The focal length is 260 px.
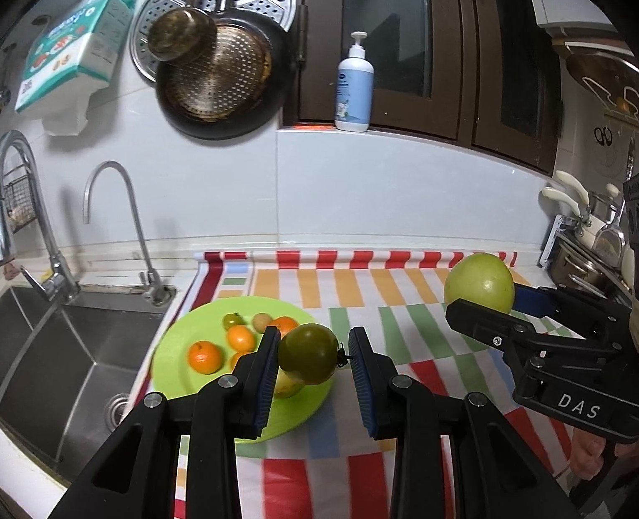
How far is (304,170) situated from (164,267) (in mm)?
331

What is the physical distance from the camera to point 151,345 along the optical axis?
0.290 m

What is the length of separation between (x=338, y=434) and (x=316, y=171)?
0.376 metres

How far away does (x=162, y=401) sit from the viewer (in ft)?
0.198

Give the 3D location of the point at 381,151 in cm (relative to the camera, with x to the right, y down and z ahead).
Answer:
(10.5, -18.3, 40.0)

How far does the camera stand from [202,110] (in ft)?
0.987

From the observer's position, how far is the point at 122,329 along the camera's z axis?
0.325 m

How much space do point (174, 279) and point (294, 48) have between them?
45.9 cm

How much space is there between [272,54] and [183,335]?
1.322ft

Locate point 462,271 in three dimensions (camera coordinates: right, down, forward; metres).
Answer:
(0.087, 0.007, 0.140)

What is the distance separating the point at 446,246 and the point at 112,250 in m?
0.726

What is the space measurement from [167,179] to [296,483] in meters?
0.480

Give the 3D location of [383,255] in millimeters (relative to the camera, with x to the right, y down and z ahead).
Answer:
(120, -8, 470)

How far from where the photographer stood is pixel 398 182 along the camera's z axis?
16.98 inches

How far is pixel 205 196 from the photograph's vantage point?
1.346ft

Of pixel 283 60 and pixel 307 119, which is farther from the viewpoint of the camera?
pixel 307 119

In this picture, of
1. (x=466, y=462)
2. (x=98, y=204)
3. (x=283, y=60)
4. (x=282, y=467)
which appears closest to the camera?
(x=466, y=462)

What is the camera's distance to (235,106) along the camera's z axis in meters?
0.305

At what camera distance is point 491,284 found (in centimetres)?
12.3

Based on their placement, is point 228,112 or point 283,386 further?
point 228,112

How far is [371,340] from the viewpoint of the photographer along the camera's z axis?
0.330 meters

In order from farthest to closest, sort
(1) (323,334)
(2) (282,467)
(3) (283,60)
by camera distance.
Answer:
1. (3) (283,60)
2. (2) (282,467)
3. (1) (323,334)

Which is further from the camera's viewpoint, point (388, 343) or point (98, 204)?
point (98, 204)
